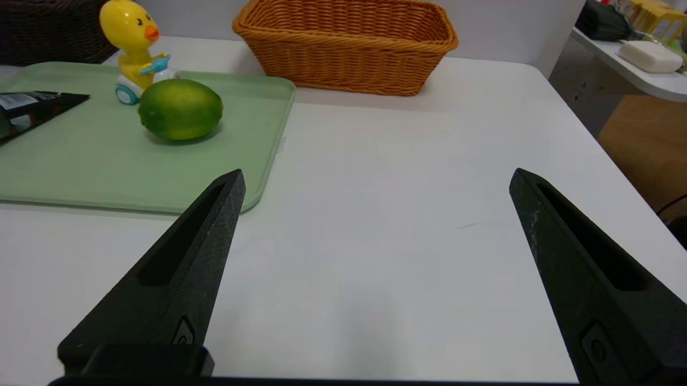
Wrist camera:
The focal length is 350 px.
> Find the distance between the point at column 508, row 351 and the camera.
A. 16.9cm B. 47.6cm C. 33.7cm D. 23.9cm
D
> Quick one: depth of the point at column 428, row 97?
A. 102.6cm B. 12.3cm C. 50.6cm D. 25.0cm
C
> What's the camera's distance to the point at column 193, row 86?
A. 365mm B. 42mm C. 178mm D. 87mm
A
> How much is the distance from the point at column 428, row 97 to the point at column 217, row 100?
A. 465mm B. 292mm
B
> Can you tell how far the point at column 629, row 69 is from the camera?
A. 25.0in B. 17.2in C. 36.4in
A
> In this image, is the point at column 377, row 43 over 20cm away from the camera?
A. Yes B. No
A
